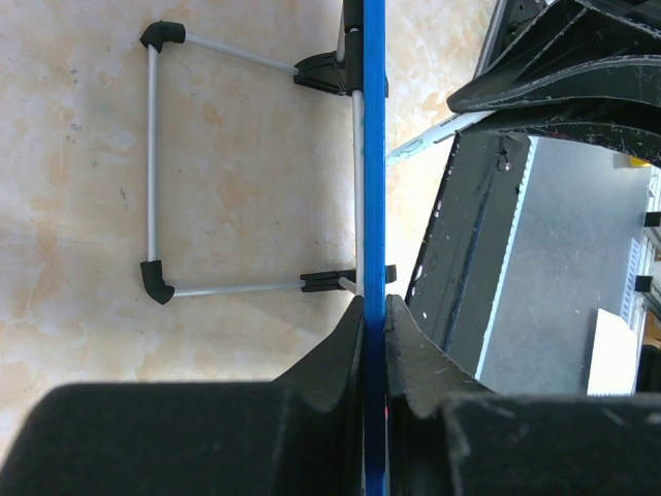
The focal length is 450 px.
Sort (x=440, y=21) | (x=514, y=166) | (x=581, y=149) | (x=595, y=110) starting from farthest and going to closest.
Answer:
(x=581, y=149) > (x=514, y=166) > (x=440, y=21) > (x=595, y=110)

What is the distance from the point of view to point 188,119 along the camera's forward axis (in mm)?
276

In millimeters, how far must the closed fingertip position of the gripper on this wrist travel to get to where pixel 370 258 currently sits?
34

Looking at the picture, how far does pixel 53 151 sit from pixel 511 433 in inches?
10.32

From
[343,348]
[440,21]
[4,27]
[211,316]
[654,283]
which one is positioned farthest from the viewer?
[654,283]

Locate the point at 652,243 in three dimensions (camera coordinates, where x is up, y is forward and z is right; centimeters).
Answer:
(0.8, 76.1, 59.4)

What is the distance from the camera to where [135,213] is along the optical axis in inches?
10.19

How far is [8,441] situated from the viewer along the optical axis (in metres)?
0.225

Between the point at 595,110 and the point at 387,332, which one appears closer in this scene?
the point at 387,332

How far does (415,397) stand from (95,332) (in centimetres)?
22.3

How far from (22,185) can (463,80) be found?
1.232ft

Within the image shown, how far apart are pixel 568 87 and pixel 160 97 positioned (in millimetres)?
219

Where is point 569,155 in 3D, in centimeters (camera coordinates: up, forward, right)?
(12.5, 56.8, 32.2)

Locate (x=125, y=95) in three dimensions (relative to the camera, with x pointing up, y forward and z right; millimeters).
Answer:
(83, 256, -111)

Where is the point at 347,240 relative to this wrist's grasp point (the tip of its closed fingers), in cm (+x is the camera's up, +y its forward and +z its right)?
(2.5, 20.0, -0.2)

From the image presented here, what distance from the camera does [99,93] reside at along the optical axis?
9.80 inches

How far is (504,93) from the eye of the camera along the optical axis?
21.7 centimetres

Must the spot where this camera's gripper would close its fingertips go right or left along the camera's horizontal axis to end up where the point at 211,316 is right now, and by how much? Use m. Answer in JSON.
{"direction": "left", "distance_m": 0.088}

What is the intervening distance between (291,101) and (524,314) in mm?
355

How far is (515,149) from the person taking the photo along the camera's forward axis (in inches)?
19.14

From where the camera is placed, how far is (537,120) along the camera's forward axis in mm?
219

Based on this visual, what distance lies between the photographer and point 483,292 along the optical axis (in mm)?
448

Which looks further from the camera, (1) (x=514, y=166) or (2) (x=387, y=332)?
(1) (x=514, y=166)

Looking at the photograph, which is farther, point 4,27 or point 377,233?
point 4,27

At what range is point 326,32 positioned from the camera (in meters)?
0.337

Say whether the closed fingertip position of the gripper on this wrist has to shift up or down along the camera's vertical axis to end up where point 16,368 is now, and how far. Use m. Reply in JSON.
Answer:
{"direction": "down", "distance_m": 0.038}

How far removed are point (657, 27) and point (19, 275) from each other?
0.304 metres
